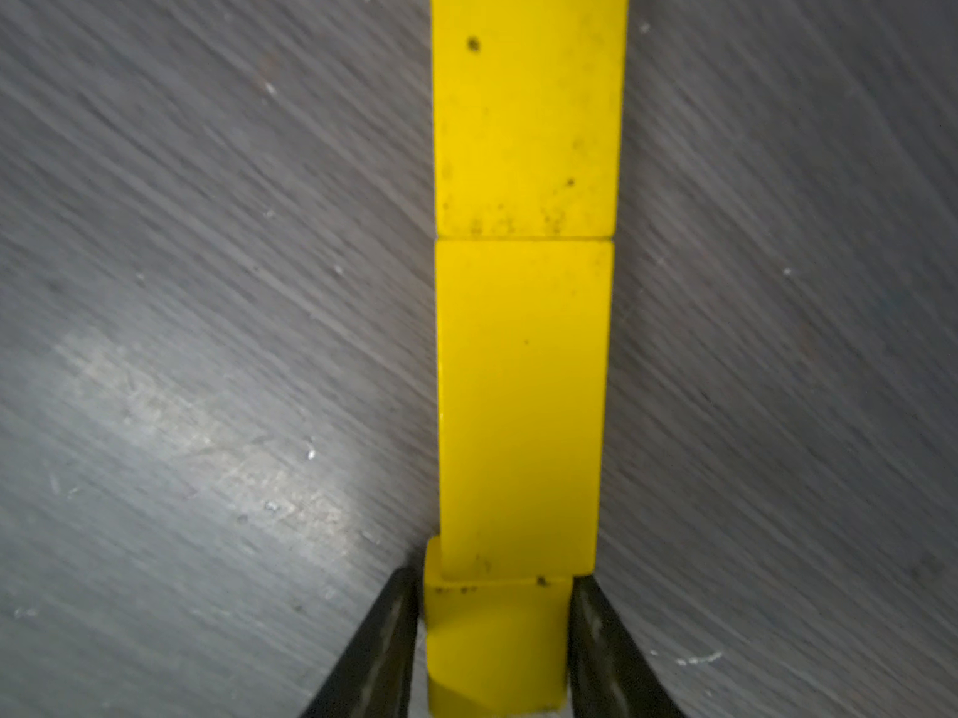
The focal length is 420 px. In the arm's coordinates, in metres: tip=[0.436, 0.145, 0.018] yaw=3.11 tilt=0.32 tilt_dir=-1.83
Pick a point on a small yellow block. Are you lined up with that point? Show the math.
Small yellow block: pixel (494, 648)
Where the gripper would land: (505, 584)
Offset right in the image ≈ -0.003 m
Offset up in the image ≈ -0.002 m
Image right, in the arm's axes = (cos(yaw), sin(yaw)) = (cos(3.11), sin(3.11)) = (-1.000, 0.032)
Image up, in the arm's axes = (-sin(yaw), cos(yaw)) = (-0.032, -1.000)
Move = offset right × image right + offset up × image up = -0.003 × (-1.000, 0.032) + (-0.002) × (-0.032, -1.000) = (0.003, 0.002) m
New position = tip + move = (0.436, 0.145) + (0.003, 0.002) = (0.439, 0.147) m
Distance to move = √(0.003² + 0.002²) = 0.004 m
Lined up (within 0.02 m)? 0.004 < 0.02, so yes
